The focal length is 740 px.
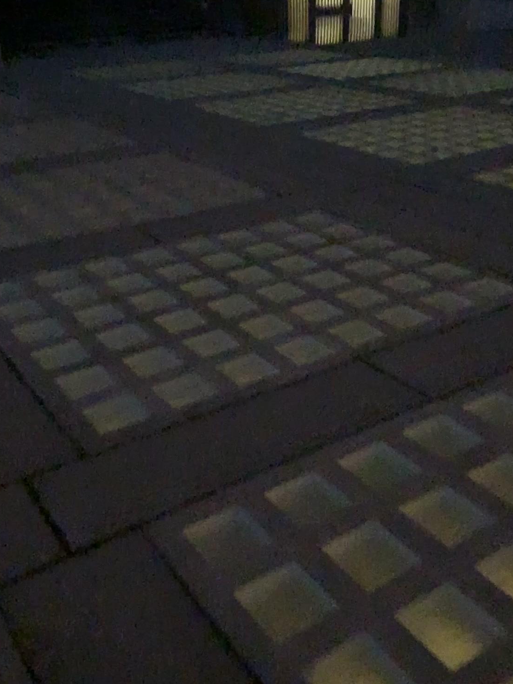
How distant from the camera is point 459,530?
2005 millimetres

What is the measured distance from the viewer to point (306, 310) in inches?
131

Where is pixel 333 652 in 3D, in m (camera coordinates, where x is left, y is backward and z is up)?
(-0.17, -1.66, -0.68)

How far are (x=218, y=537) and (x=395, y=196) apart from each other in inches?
135

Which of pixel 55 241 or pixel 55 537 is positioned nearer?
pixel 55 537

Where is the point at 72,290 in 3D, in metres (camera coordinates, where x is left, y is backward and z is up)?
(0.89, -3.58, 0.25)

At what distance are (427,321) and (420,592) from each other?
1.59 m

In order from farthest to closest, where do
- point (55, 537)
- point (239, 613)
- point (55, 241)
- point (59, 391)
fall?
point (55, 241) → point (59, 391) → point (55, 537) → point (239, 613)

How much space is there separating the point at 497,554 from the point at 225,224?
2.93 m

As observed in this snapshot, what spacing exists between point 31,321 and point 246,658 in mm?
2045

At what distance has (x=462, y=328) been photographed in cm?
313

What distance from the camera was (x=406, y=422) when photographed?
2.49 meters

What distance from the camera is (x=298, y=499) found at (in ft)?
7.07

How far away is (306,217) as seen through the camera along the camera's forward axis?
4.54 m

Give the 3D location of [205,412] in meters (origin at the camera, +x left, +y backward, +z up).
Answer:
(0.18, -2.59, -0.24)

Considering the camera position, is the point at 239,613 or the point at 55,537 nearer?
the point at 239,613

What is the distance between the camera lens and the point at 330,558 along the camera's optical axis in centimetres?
192

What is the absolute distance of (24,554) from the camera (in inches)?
76.8

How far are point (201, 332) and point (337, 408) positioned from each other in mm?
822

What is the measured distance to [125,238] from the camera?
4.26 meters

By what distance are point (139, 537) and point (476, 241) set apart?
2.83 meters

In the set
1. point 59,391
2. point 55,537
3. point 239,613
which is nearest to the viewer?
point 239,613
